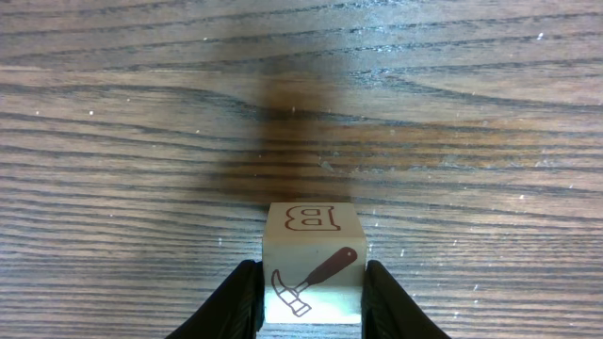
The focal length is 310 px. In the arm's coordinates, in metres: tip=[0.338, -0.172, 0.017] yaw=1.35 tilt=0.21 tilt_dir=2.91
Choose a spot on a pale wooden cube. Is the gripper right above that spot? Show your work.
Pale wooden cube: pixel (315, 239)
Spot straight below the gripper: (299, 278)
Error right in the picture: about 0.005 m
Error up in the picture: about 0.015 m
Picture right, in the arm's axes = (cos(yaw), sin(yaw)) = (cos(1.35), sin(1.35)) = (0.219, 0.976)
Picture up, in the arm's axes = (-sin(yaw), cos(yaw)) = (-0.976, 0.219)
Move = error right * picture right + error up * picture up = 0.005 * (0.219, 0.976) + 0.015 * (-0.976, 0.219) = (-0.014, 0.008) m
Target = tip + move = (0.338, -0.172) + (-0.014, 0.008) = (0.324, -0.164) m
Length of the move = sqrt((-0.014)^2 + 0.008^2) = 0.016 m
Lined up (within 0.02 m)? 0.016 < 0.02, so yes
